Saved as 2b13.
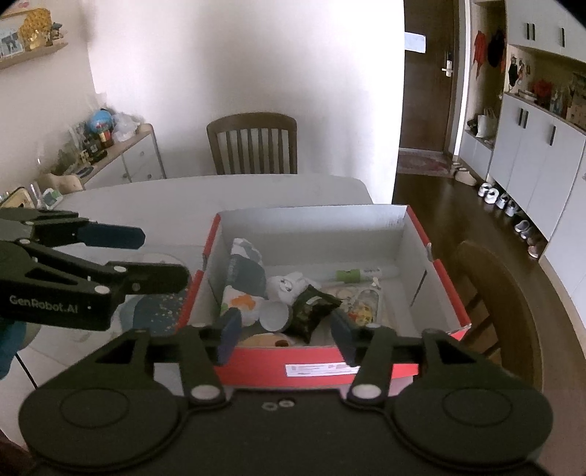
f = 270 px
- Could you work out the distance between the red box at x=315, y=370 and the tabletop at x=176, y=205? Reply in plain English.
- The distance is about 52.4 cm.
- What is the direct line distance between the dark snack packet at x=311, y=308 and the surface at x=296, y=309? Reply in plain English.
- About 1.9 cm, straight-line.
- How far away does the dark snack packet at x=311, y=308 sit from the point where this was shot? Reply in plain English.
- Its depth is about 31.7 cm.
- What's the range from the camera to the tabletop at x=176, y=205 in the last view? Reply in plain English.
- It's about 61.5 cm away.
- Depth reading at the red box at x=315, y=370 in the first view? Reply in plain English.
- Around 24.5 cm.
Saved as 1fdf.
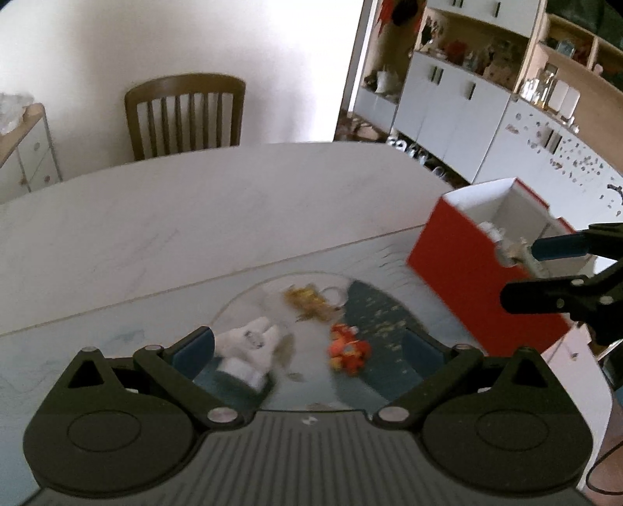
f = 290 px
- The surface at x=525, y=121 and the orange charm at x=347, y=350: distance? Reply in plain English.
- roughly 201.4 cm
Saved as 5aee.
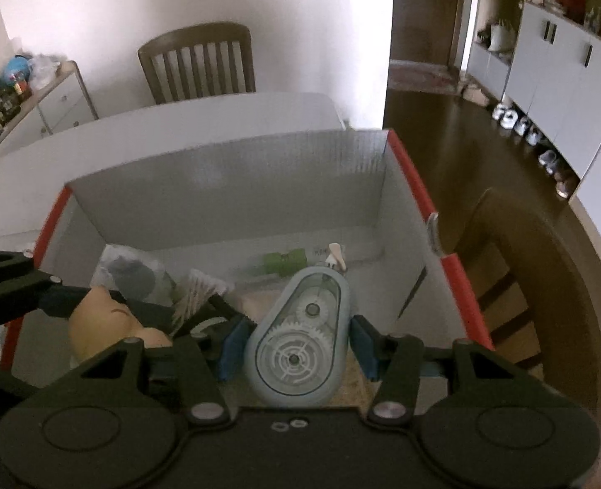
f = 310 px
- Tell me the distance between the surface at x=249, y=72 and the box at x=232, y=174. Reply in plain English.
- Best guess: 92.1 cm.
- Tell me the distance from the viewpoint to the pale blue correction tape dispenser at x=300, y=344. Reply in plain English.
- Looks like 13.3 cm.
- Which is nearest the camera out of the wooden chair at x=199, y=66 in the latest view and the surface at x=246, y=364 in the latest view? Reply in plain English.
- Should be the surface at x=246, y=364 in the latest view.
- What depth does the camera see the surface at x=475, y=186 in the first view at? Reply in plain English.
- That's 210.4 cm.
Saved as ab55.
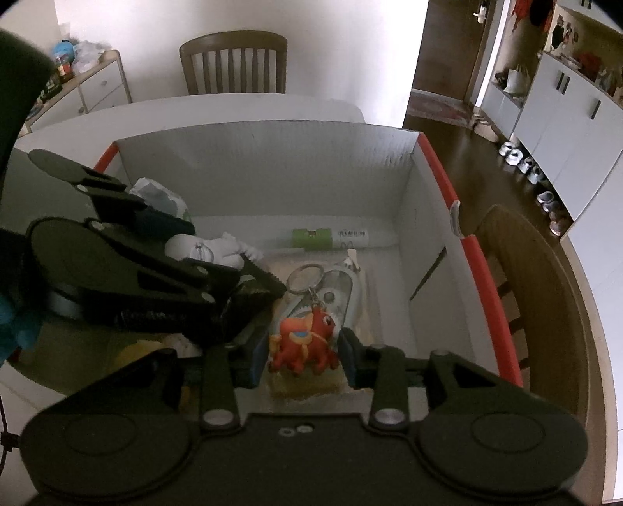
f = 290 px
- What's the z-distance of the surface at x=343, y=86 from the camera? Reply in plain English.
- 102.4 cm, roughly.
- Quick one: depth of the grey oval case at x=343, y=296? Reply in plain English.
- That's 19.5 cm.
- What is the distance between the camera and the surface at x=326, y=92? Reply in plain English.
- 105.7 cm, roughly.
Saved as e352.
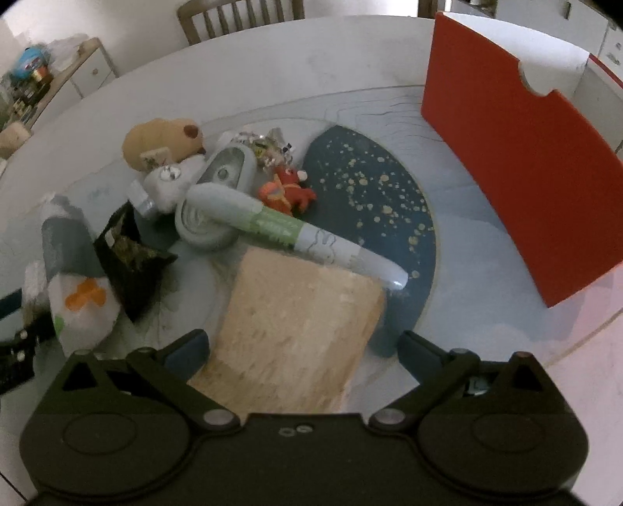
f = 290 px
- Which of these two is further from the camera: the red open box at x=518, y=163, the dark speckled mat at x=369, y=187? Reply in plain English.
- That's the dark speckled mat.
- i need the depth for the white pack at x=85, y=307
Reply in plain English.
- Roughly 13.2 cm.
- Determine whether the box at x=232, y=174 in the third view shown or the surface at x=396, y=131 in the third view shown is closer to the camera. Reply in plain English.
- The box at x=232, y=174 in the third view shown is in front.
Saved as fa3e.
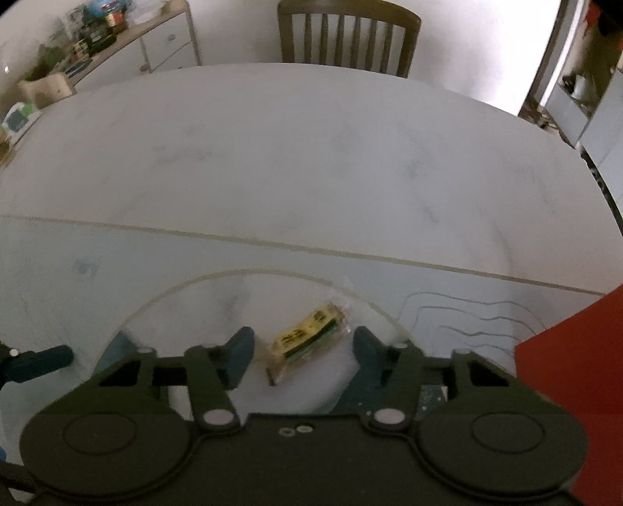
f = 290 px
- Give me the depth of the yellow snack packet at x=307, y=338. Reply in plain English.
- It's roughly 15.3 cm from the lens.
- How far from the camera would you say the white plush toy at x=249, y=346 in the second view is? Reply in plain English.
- 22.7 cm.
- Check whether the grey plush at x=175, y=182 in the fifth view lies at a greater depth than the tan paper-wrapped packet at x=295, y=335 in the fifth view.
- Yes
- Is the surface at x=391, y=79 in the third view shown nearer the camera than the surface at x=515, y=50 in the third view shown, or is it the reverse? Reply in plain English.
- The surface at x=515, y=50 in the third view shown is closest.
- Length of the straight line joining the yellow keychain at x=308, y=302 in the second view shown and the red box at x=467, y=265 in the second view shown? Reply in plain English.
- About 17.8 cm.
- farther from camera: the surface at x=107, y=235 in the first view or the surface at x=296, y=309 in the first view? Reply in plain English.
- My answer is the surface at x=296, y=309 in the first view.
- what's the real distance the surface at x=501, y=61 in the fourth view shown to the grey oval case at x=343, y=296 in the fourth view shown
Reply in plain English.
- It comes to 294.1 cm.
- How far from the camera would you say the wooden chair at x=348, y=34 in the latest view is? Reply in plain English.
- Maybe 73.3 cm.
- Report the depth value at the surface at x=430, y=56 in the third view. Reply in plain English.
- Around 229.1 cm.
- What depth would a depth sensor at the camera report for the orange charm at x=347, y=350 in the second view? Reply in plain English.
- It's 25.3 cm away.
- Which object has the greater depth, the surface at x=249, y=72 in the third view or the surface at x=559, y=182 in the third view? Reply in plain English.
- The more distant is the surface at x=559, y=182 in the third view.
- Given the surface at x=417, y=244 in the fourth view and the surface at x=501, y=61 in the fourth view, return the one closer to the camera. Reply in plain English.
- The surface at x=417, y=244 in the fourth view is closer.
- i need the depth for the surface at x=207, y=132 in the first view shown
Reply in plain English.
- 120.9 cm, roughly.
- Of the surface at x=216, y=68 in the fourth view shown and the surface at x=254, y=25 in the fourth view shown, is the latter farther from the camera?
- No
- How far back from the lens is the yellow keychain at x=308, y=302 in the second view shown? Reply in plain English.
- The depth is 28.5 cm.
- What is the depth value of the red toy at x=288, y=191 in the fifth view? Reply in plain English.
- The camera is 19.0 cm from the red toy at x=288, y=191 in the fifth view.
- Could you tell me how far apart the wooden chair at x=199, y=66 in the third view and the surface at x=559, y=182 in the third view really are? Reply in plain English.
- About 198.8 cm.
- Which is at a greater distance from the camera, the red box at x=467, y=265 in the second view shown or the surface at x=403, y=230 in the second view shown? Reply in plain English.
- I'd go with the surface at x=403, y=230 in the second view shown.
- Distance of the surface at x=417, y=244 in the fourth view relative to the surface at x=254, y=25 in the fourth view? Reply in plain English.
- That's roughly 111.3 cm.
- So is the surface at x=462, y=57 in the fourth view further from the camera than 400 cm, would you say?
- No
